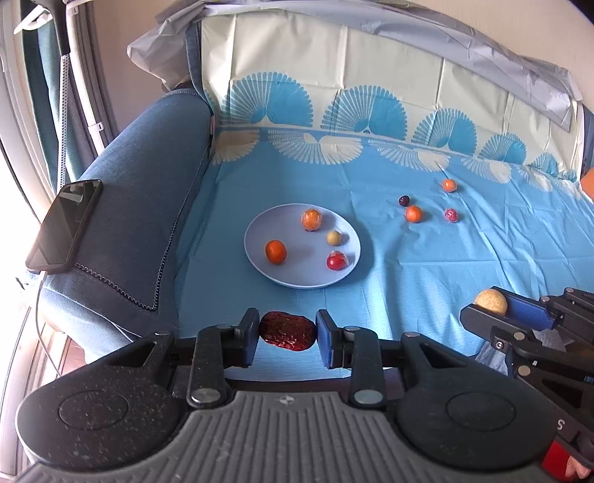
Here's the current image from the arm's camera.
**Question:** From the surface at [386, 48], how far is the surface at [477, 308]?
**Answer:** Around 74.8 cm

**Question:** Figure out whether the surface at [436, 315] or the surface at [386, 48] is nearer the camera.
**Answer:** The surface at [436, 315]

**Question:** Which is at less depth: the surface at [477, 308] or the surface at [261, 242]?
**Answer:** The surface at [477, 308]

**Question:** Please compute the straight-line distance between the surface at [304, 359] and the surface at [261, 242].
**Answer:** Around 20.4 cm

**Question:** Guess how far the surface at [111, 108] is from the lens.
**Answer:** Around 79.1 cm

